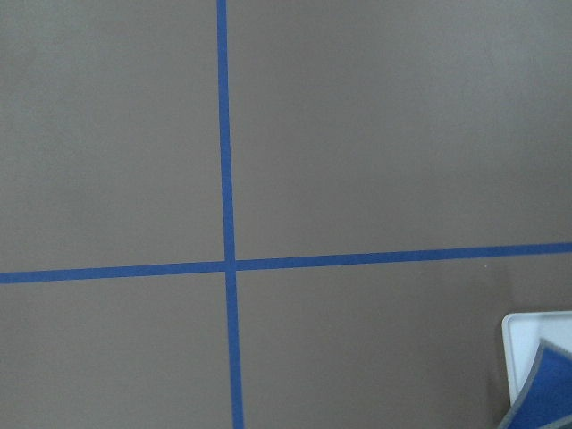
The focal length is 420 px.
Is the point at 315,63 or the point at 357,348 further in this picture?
the point at 315,63

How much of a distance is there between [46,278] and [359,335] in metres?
0.293

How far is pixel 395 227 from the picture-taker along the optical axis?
0.394 metres

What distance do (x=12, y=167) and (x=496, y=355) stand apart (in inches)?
19.15

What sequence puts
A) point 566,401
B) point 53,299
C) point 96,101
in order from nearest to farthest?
point 566,401, point 53,299, point 96,101

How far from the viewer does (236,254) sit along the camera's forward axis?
389 mm

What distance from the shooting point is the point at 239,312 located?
0.381m

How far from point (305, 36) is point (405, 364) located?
0.331 m

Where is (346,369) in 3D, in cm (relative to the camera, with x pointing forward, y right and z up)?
(37.5, 5.4, -13.8)

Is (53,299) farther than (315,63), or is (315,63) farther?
(315,63)

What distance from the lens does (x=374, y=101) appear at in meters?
0.411

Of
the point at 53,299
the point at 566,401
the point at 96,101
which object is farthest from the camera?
the point at 96,101

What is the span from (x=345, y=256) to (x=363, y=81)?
17.5 centimetres

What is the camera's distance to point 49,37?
417 mm

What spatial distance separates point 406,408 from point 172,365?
0.212m

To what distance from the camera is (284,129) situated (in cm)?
40.6

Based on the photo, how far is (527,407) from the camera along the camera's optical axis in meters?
0.349

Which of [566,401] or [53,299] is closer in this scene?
[566,401]

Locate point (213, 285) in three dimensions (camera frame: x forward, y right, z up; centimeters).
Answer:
(38.5, -6.8, -6.3)

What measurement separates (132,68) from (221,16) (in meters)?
0.104

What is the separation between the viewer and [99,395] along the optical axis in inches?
14.57

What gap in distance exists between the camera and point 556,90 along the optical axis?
1.361 ft

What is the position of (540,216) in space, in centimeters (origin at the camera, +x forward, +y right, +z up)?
(39.7, 24.3, 0.0)
